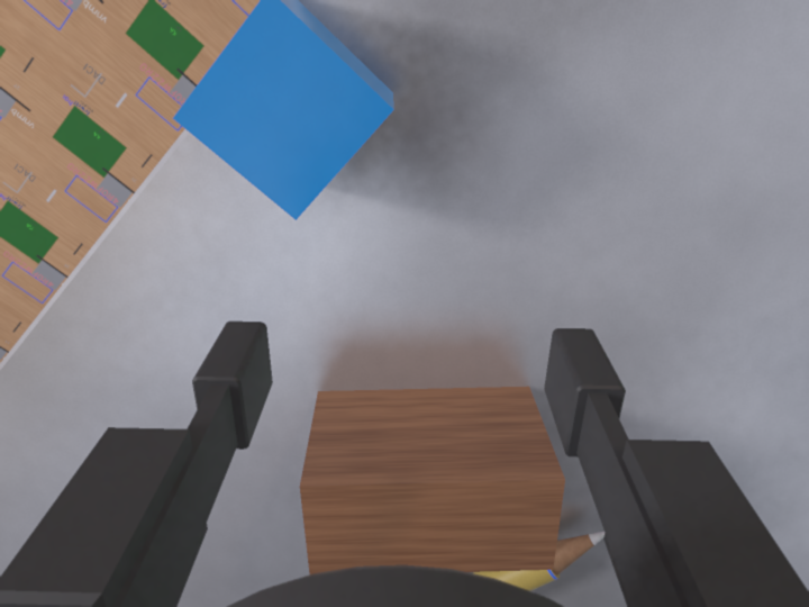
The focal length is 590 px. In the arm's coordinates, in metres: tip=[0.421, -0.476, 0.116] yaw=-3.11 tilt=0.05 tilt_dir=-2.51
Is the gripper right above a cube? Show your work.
Cube: at (285, 105)
Going straight down, the gripper lands at: (400, 226)
Gap right in the image ≈ -0.034 m
Gap up in the image ≈ 0.051 m
Image right, in the arm's axes = (cos(yaw), sin(yaw)) = (cos(-3.11), sin(-3.11)) = (-1.000, -0.032)
Image up, in the arm's axes = (-sin(yaw), cos(yaw)) = (0.032, -1.000)
Move = gap right · image right + gap up · image up = -0.034 · (-1.000, -0.032) + 0.051 · (0.032, -1.000) = (0.036, -0.050) m
Goal = tip + move = (0.421, -0.476) + (0.036, -0.050) = (0.457, -0.526) m
Length of the move = √(0.036² + (-0.050)²) = 0.062 m
Lined up (within 0.02 m)? 0.062 ≥ 0.02, so no
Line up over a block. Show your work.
Block: at (430, 480)
Going straight down, the gripper lands at: (400, 226)
Gap right in the image ≈ 0.011 m
Gap up in the image ≈ -0.076 m
Image right, in the arm's axes = (cos(yaw), sin(yaw)) = (cos(-3.11), sin(-3.11)) = (-1.000, -0.032)
Image up, in the arm's axes = (-sin(yaw), cos(yaw)) = (0.032, -1.000)
Move = gap right · image right + gap up · image up = 0.011 · (-1.000, -0.032) + (-0.076) · (0.032, -1.000) = (-0.013, 0.076) m
Goal = tip + move = (0.421, -0.476) + (-0.013, 0.076) = (0.408, -0.400) m
Length of the move = √((-0.013)² + 0.076²) = 0.077 m
Lined up to begin with (within 0.02 m)? 0.077 ≥ 0.02, so no
